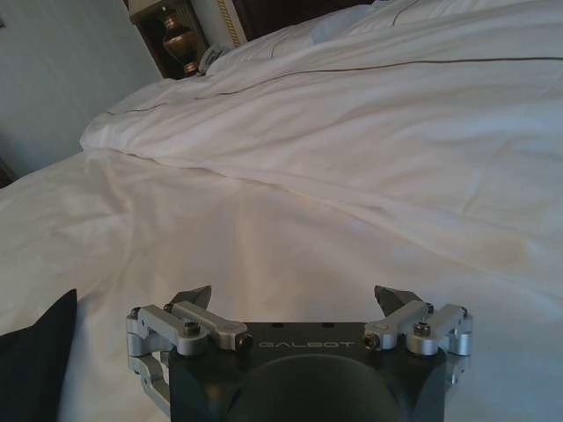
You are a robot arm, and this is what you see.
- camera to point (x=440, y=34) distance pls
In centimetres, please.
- 40.8 centimeters
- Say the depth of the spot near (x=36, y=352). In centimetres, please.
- 29.5 centimeters
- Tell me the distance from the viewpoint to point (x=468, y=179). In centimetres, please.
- 23.4 centimeters
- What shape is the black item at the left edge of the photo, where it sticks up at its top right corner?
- Pointed
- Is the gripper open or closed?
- The gripper is open.
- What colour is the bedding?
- White
